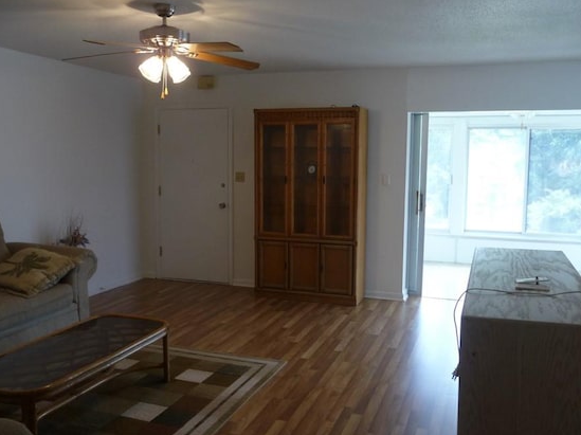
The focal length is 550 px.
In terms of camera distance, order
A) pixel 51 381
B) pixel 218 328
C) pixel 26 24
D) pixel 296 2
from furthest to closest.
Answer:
pixel 218 328
pixel 26 24
pixel 296 2
pixel 51 381

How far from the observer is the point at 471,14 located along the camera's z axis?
10.5 ft

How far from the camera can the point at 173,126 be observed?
6.12 m

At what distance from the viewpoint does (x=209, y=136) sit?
19.6 ft

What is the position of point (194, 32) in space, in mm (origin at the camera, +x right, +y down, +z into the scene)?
(-664, -1279, 3778)

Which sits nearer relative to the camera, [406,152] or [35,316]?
[35,316]

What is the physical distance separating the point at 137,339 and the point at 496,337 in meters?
2.08

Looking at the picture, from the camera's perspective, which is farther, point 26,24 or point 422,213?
point 422,213

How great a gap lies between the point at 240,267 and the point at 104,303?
4.85ft

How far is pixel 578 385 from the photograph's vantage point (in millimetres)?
1711

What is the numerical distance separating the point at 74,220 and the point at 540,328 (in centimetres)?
463

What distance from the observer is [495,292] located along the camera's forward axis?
2.11m

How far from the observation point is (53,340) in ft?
10.3

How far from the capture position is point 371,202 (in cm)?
548

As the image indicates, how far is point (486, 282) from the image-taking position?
2.33 metres

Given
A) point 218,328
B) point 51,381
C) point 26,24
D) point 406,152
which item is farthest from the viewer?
point 406,152

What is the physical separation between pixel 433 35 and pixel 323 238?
2218 millimetres

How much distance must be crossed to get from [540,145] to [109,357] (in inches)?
260

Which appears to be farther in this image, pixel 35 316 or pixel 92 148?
pixel 92 148

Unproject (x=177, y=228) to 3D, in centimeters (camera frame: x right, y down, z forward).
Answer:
(-129, 12, 623)

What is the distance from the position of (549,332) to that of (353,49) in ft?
10.3

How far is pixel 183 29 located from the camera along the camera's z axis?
3679 millimetres

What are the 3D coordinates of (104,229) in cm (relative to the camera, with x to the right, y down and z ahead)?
(-195, 12, 576)
